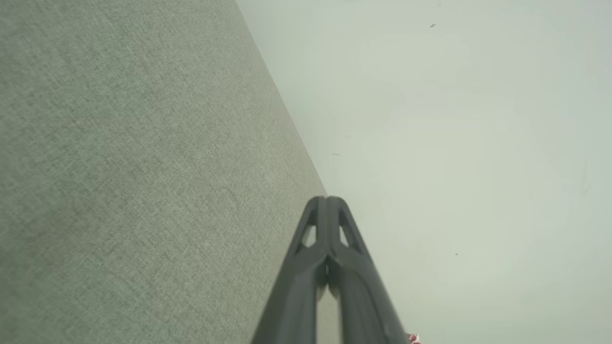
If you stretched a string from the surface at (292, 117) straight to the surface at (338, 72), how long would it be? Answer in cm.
12.7

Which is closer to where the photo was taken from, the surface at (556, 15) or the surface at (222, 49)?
surface at (222, 49)

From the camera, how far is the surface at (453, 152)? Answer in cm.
66.2

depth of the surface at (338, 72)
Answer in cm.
60.4

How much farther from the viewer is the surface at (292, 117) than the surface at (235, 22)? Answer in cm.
23.1

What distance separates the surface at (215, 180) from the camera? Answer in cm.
24.7

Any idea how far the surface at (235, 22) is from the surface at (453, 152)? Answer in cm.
49.5

